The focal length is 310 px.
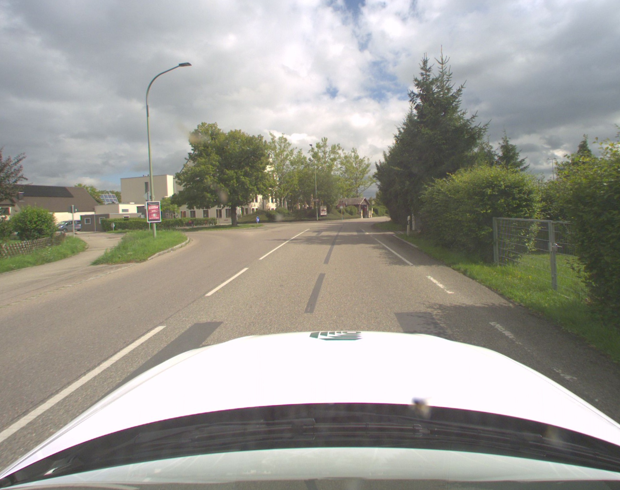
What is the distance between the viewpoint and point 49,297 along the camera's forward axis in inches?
263

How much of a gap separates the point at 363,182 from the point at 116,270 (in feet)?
200

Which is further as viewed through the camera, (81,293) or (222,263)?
(222,263)

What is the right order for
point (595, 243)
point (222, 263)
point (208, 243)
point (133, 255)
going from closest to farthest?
1. point (595, 243)
2. point (222, 263)
3. point (133, 255)
4. point (208, 243)

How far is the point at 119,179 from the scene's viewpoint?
69.5 metres

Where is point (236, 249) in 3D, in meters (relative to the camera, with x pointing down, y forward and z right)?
(0.15, 13.25, -2.97)

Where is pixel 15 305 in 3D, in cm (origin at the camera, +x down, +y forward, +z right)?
(103, 614, -523)

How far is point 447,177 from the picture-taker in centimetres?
1160

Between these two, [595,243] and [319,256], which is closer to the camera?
[595,243]

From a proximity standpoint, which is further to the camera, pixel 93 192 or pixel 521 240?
pixel 93 192

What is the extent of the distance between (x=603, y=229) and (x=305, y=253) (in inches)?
345

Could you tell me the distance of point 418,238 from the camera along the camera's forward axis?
46.8ft

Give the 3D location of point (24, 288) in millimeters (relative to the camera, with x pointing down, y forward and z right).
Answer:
(943, 7908, -6571)

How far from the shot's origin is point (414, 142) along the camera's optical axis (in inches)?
553

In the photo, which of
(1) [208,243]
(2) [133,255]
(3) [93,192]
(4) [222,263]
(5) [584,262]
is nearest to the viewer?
(5) [584,262]

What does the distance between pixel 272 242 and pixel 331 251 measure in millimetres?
4845

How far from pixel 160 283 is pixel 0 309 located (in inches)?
97.6

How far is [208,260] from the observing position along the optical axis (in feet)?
34.5

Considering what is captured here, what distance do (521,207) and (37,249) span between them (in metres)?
19.1

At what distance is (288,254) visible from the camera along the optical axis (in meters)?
11.3

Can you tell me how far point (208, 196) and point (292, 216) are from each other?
17845 millimetres

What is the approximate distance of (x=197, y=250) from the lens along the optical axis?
1326cm

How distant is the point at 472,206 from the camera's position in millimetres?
8536
